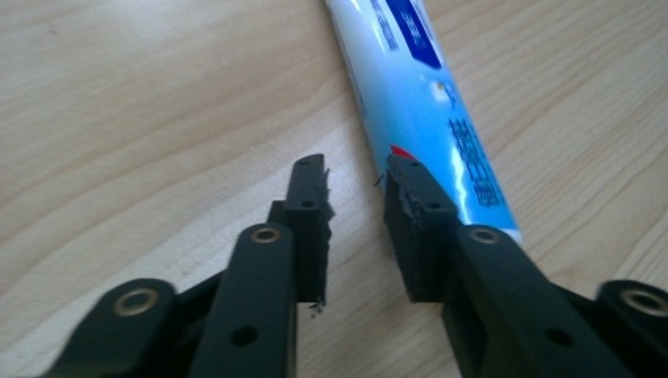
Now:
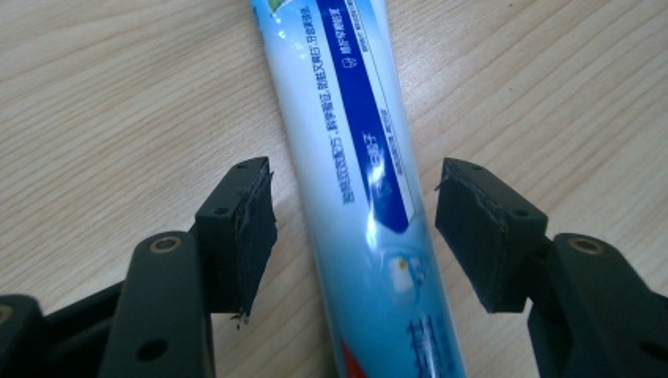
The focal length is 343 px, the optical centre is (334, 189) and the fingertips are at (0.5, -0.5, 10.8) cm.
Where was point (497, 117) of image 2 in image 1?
[498, 43]
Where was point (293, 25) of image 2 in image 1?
out of view
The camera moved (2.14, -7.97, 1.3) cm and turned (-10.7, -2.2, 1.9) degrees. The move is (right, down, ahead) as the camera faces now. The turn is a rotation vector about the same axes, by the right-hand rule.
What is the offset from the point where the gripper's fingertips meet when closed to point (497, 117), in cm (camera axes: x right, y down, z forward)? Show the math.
In image 1: (498, 43)
Lens distortion: small
Without the rotation = (498, 43) rotated by (10.7, 2.2, -1.9) degrees = (527, -51)
Shift in y = -51 - 117 = -168 px
Pixels from centre = -51 - 189 = -240 px
Depth = (focal length * move down - pixels from centre * move ahead) / shift = (343 * (-7.97) - (-240) * 1.3) / (-168) = (-2733.71 - (-312)) / (-168) = -2421.71 / (-168) = 14.4 cm
Right of the camera = (x - centre x) * depth / focal length = (497 - 334) * 14.4 / 343 = 6.8 cm
Down from the camera = (y - centre y) * depth / focal length = (117 - 189) * 14.4 / 343 = -3.0 cm
Offset = (right, down, depth) - fingertips = (6.8, -3.0, 14.4) - (0.5, -0.5, 10.8) = (6.3, -2.5, 3.6) cm
Between the fingers? no
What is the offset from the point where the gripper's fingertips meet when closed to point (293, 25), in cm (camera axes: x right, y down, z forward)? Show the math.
In image 1: out of view, so can't triangulate
Depth: about 12.0 cm
Right of the camera = (x - centre x) * depth / focal length = (293 - 334) * 12.0 / 343 = -1.4 cm
Down from the camera = (y - centre y) * depth / focal length = (25 - 189) * 12.0 / 343 = -5.7 cm
Offset = (right, down, depth) - fingertips = (-1.4, -5.7, 12.0) - (0.5, -0.5, 10.8) = (-1.9, -5.2, 1.2) cm
Between the fingers? no
